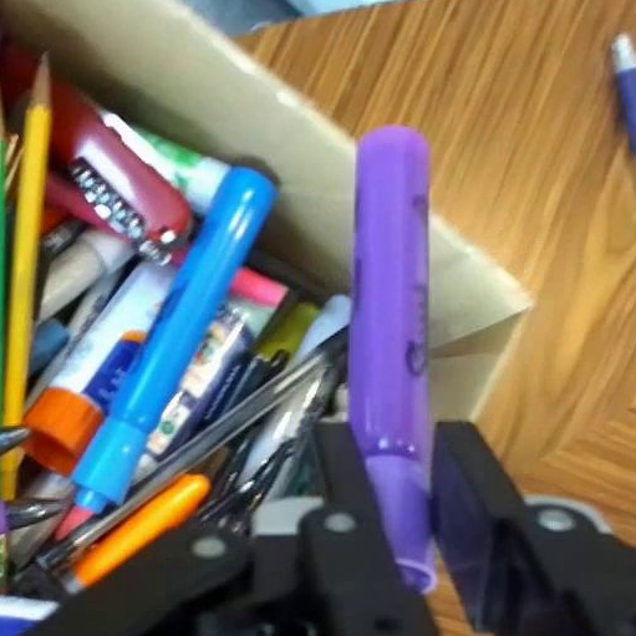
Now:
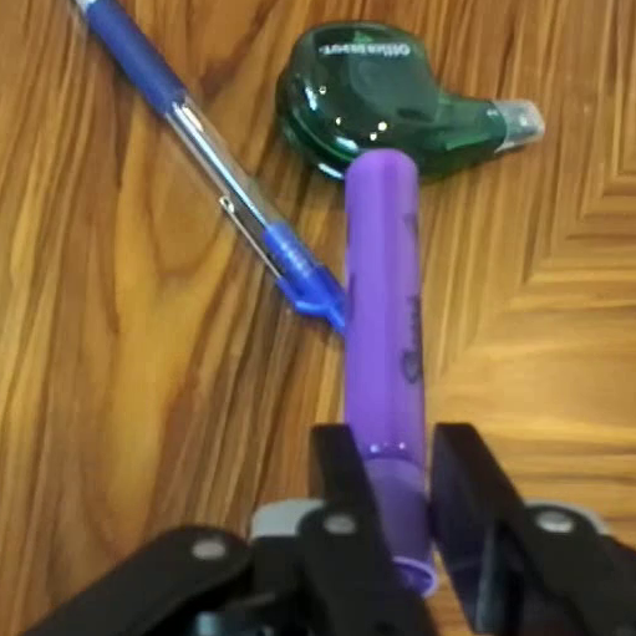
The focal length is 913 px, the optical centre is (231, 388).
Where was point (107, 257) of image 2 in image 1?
[586, 229]
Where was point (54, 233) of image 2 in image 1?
[565, 205]
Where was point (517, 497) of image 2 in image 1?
on the gripper
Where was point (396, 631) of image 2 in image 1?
on the gripper
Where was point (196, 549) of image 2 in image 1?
on the gripper
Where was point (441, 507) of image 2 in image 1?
on the gripper
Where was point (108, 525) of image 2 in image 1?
[551, 378]
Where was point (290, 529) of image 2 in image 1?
on the gripper
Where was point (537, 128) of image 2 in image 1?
out of view
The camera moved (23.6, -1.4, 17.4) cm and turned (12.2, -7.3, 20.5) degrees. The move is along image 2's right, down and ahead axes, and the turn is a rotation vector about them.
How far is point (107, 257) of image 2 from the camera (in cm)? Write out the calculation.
Match in image 1: (586, 229)
Lens distortion: small
With the camera's turn undone = (586, 229) rotated by (-12.2, 7.3, -20.5) degrees = (665, 280)
Parallax in x = 665 - 107 = 558 px
Pixels from centre = 665 - 231 = 434 px
Depth = (focal length * move right - pixels from centre * move ahead) / parallax = (913 * 23.6 - 434 * 17.4) / 558 = (21546.8 - 7551.6) / 558 = 13995.2 / 558 = 25.1 cm
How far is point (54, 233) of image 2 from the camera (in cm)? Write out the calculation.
Match in image 1: (565, 205)
Lens distortion: small
With the camera's turn undone = (565, 205) rotated by (-12.2, 7.3, -20.5) degrees = (634, 266)
Parallax in x = 634 - 54 = 580 px
Pixels from centre = 634 - 231 = 403 px
Depth = (focal length * move right - pixels from centre * move ahead) / parallax = (913 * 23.6 - 403 * 17.4) / 580 = (21546.8 - 7012.2) / 580 = 14534.6 / 580 = 25.1 cm
